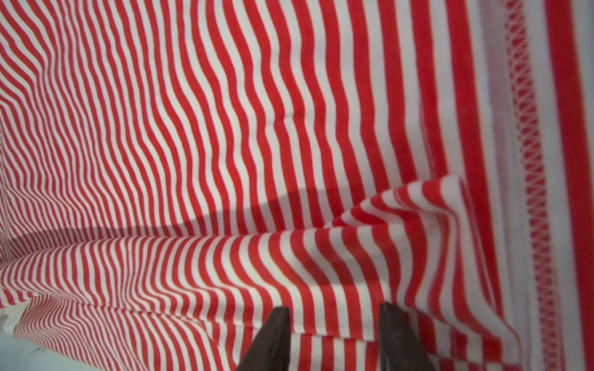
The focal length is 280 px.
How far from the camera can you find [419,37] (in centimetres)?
7.6

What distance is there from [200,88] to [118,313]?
0.17 m

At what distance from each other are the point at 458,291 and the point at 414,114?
5.4cm

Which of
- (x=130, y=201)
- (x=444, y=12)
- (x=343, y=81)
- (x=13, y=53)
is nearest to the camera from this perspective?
(x=444, y=12)

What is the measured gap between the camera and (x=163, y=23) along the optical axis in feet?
0.44

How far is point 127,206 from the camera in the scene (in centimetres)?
18.7

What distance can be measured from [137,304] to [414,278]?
179 mm

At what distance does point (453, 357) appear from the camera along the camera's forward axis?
9.2 centimetres

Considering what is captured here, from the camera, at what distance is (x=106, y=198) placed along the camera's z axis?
0.645 feet

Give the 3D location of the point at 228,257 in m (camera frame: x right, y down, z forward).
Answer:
(-0.031, 0.031, 0.138)

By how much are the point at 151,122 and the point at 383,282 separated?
136 millimetres

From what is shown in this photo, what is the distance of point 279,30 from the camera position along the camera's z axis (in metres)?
0.10

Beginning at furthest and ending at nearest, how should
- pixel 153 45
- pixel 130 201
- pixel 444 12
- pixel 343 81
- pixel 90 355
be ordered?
pixel 90 355
pixel 130 201
pixel 153 45
pixel 343 81
pixel 444 12

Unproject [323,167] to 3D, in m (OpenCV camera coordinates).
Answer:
(0.011, -0.007, 0.107)

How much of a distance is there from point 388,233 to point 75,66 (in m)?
0.20

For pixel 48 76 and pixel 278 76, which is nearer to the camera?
pixel 278 76

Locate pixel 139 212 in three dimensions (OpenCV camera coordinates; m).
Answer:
(-0.092, 0.014, 0.181)

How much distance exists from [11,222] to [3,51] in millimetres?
144

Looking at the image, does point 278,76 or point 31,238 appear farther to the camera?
point 31,238

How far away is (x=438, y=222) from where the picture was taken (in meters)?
0.09

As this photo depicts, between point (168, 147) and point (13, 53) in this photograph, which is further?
point (13, 53)

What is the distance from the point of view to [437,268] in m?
0.09

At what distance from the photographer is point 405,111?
85mm
